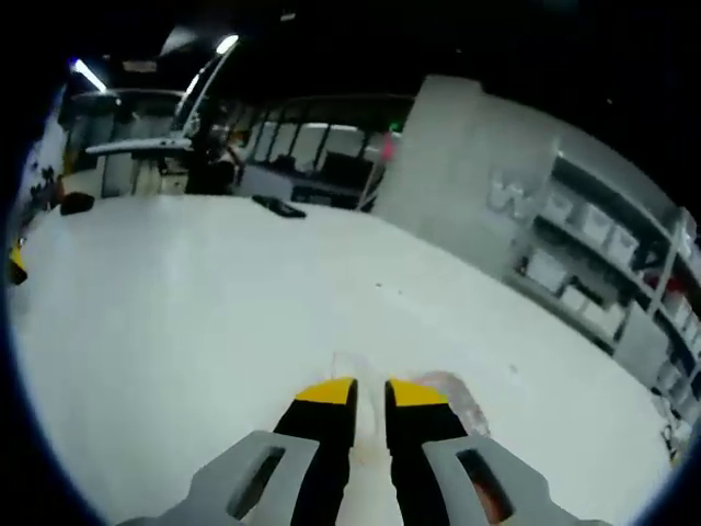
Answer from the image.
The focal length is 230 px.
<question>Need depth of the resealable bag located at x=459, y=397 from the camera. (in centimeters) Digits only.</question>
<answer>17.3</answer>
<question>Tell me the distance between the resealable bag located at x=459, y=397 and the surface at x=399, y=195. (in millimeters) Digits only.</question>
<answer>2896</answer>
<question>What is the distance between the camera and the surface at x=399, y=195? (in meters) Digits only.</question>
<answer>2.836</answer>
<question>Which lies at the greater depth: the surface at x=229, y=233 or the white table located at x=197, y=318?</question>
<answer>surface at x=229, y=233</answer>
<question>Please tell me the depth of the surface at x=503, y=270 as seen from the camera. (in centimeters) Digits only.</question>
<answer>213.1</answer>
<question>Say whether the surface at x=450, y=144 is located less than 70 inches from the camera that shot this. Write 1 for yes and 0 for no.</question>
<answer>0</answer>
